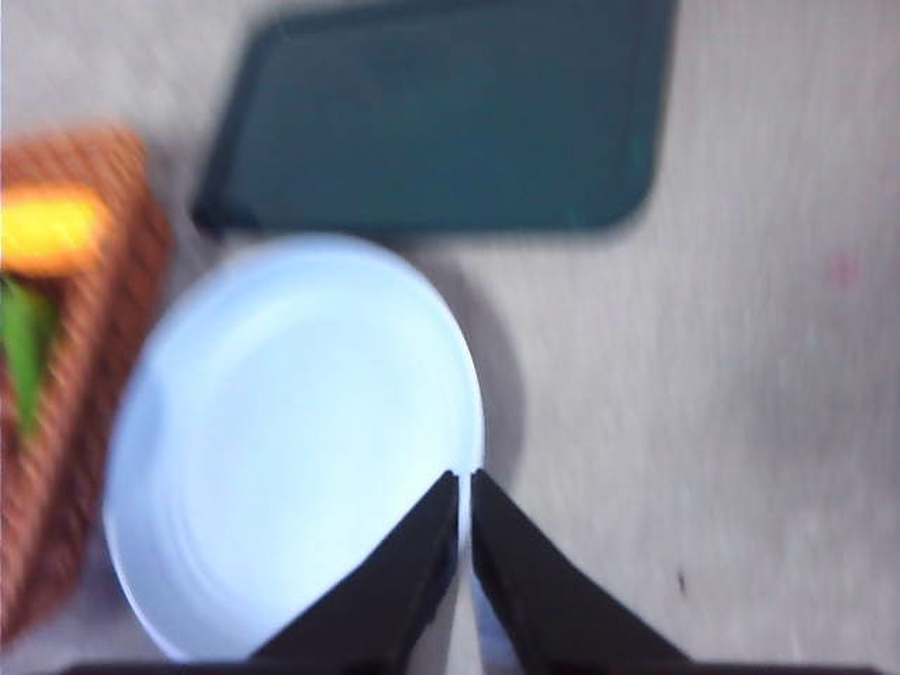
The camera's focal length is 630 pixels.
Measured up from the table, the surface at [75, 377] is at 6 centimeters.
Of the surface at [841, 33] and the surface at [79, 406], the surface at [841, 33] is lower.
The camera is 26 centimeters above the table.
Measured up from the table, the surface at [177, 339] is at 2 centimeters.
